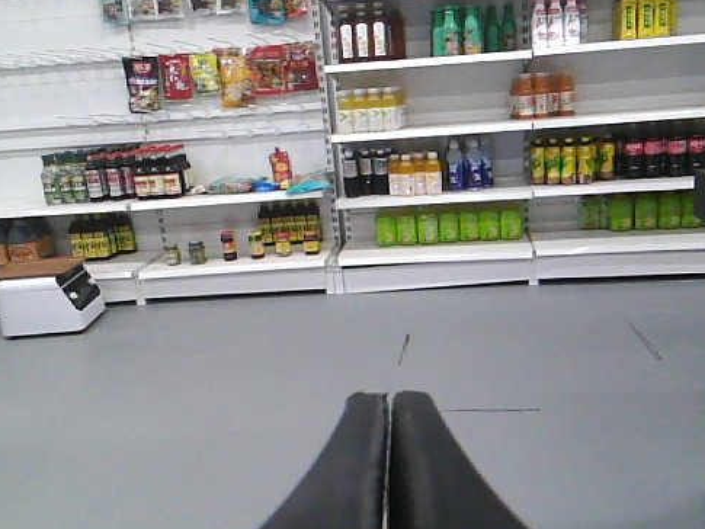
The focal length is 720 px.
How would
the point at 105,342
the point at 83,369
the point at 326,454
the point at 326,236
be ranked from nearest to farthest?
1. the point at 326,454
2. the point at 83,369
3. the point at 105,342
4. the point at 326,236

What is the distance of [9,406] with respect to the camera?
2.455m

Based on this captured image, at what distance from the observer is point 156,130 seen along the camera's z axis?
360.8 centimetres

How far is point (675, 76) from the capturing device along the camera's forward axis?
3.200 metres

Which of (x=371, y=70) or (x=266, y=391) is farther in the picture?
(x=371, y=70)

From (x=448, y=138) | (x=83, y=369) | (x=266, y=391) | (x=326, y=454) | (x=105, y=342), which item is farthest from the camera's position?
(x=448, y=138)

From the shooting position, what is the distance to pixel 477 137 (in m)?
3.310

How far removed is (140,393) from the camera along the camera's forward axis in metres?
2.461

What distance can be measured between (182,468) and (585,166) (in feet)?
6.980

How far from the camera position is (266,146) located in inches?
140.88

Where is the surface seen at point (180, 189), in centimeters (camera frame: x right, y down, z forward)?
(-79.1, -34.5, 336.9)

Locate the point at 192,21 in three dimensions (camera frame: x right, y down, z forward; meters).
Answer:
(-0.746, -1.140, 3.424)

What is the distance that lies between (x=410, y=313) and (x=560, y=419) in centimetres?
105.1

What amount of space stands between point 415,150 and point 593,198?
0.872m

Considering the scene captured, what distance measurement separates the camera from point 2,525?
70.58 inches

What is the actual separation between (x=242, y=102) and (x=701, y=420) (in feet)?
8.056

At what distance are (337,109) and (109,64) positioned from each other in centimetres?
119.7

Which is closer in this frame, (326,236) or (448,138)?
(448,138)

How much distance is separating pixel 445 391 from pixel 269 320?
102.5 centimetres

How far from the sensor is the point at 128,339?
2976mm

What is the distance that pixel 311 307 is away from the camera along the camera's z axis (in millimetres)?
3144

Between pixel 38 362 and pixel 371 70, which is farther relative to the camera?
pixel 371 70

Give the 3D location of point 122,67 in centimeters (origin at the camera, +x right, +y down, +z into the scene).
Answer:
(-110.2, -94.8, 353.9)
